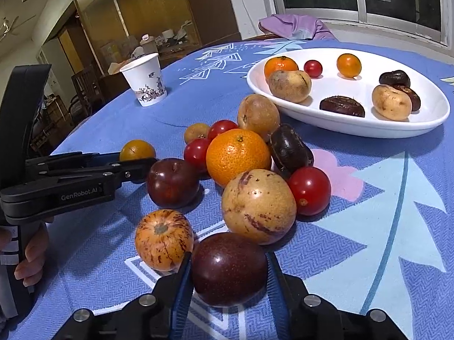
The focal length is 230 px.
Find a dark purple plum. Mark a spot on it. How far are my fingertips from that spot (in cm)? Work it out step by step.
Where the fingertips would meet: pixel (232, 263), depth ~ 12.9 cm
Dark purple plum: pixel (229, 268), depth ~ 9.9 cm
Forward = object depth - fingertip depth = 9.9 - 12.9 = -3.0 cm
Right of the fingertips ~ -0.2 cm
Down from the fingertips ~ -0.6 cm
Distance = sqrt(forward**2 + right**2 + down**2) = sqrt((-3.0)**2 + (-0.2)**2 + (-0.6)**2) = 3.1 cm
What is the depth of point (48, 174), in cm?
13.0
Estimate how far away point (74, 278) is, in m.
0.150
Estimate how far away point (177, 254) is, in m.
0.125
